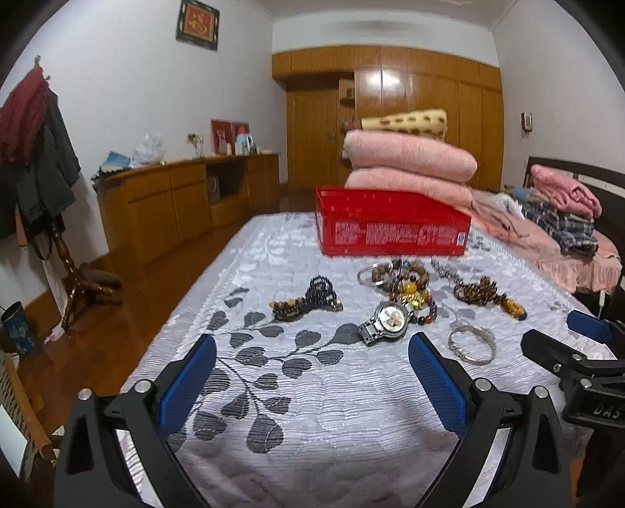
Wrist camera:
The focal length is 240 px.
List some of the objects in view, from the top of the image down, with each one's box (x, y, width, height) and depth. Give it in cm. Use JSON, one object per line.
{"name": "yellow spotted pillow", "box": [362, 109, 85, 32], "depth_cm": 89.1}
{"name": "framed wall picture", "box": [211, 119, 23, 36], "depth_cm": 226.2}
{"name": "framed wall picture", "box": [231, 121, 19, 21], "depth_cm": 250.7}
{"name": "pink rolled blanket", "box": [344, 130, 133, 53], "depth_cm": 90.5}
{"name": "white plastic bag", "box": [130, 133, 35, 35], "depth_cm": 119.9}
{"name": "pink rolled blanket", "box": [345, 167, 128, 41], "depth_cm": 93.9}
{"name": "red plastic box", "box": [316, 187, 155, 69], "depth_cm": 31.4}
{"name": "silver wristwatch", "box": [359, 301, 55, 44], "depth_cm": 18.4}
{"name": "silver bangle", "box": [448, 325, 48, 41], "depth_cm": 17.7}

